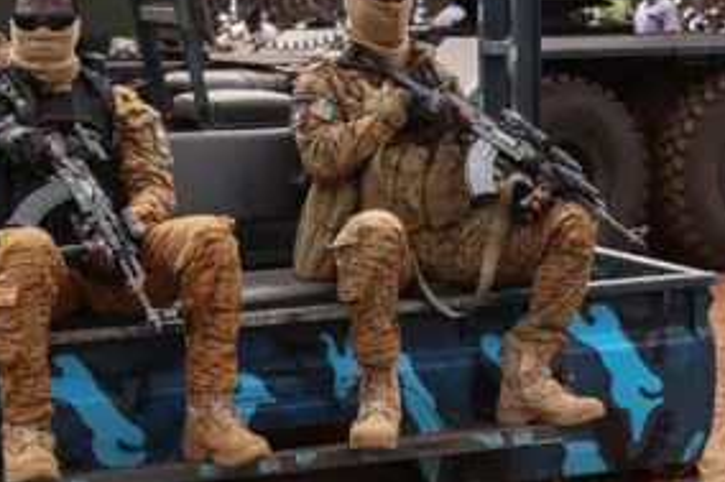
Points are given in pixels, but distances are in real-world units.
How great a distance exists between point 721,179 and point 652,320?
674 cm

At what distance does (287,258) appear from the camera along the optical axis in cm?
616

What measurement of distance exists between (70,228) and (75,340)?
0.50 meters

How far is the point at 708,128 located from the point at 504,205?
6725 millimetres

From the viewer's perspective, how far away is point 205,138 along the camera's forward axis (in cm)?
594

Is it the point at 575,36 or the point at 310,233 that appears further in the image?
the point at 575,36

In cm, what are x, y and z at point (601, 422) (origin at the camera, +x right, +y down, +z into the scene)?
(58, 44, 528)

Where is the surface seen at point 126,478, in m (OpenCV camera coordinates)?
(-0.51, 0.52, 4.69)

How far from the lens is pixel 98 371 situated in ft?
15.7

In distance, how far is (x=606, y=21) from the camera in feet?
43.5

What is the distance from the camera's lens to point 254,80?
735 cm

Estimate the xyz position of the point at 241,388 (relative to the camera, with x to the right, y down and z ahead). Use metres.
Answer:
(-0.28, 0.34, 4.91)

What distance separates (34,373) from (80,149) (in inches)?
29.0

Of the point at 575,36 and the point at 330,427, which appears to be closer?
the point at 330,427

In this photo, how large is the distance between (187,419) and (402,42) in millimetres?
1343

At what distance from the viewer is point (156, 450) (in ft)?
15.9

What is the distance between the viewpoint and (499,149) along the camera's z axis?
214 inches

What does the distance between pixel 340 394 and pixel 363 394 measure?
0.33ft

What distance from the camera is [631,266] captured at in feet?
19.1

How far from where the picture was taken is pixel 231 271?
4.78m

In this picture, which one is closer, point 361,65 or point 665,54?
point 361,65
